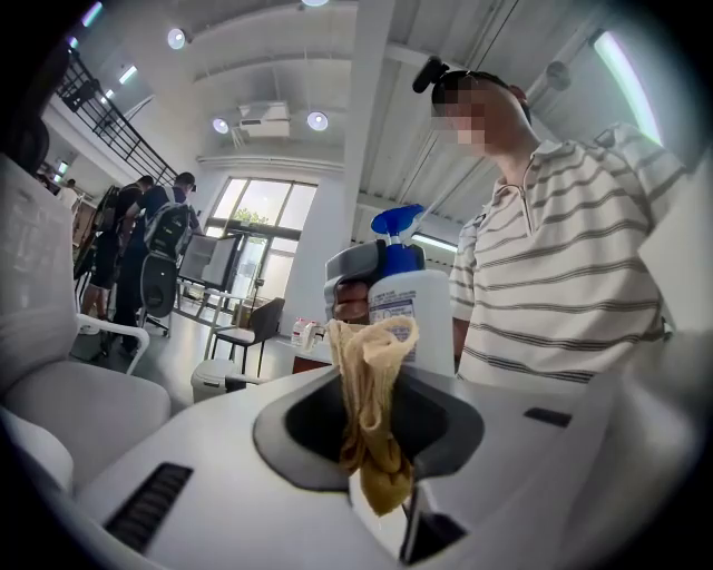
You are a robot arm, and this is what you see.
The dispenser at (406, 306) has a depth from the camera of 103 mm.
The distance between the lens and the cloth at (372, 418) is 80 mm.
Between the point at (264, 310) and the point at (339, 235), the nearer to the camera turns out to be the point at (264, 310).
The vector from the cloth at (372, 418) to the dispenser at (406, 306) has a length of 69 mm.
